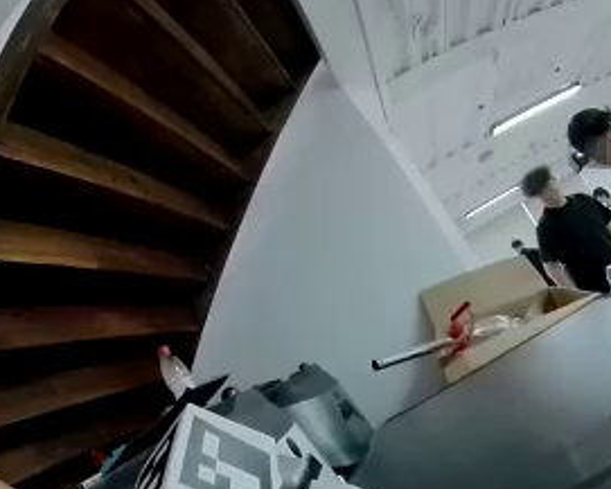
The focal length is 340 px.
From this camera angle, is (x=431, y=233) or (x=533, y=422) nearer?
(x=533, y=422)

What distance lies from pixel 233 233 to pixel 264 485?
1833mm

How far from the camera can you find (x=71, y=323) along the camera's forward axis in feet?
4.035

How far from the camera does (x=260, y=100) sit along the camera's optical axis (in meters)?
1.899

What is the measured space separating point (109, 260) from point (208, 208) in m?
0.626

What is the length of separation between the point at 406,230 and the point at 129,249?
1282 mm

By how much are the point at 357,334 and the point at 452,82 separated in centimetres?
237.9

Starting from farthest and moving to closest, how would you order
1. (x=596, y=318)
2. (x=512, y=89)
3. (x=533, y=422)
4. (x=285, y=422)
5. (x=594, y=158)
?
(x=512, y=89)
(x=594, y=158)
(x=285, y=422)
(x=596, y=318)
(x=533, y=422)

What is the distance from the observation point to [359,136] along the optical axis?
73.84 inches

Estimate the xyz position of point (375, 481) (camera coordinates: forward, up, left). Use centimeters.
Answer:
(38.5, -32.3, -8.7)

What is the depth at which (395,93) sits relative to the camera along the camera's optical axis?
8.095 feet

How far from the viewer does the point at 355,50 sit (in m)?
1.836

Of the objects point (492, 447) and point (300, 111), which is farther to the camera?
point (300, 111)

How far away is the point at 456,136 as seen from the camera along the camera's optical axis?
12.166ft

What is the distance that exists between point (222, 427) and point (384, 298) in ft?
5.164

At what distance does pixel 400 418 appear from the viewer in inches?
25.69

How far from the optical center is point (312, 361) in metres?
1.723

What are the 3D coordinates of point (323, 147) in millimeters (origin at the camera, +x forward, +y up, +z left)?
(1904, 522, -87)

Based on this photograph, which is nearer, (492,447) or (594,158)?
(492,447)

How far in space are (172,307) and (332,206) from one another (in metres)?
0.999

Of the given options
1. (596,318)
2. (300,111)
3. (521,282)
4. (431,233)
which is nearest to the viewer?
(596,318)

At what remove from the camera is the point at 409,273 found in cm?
167.0

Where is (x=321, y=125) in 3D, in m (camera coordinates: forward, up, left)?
(1.934, 0.655, -0.073)
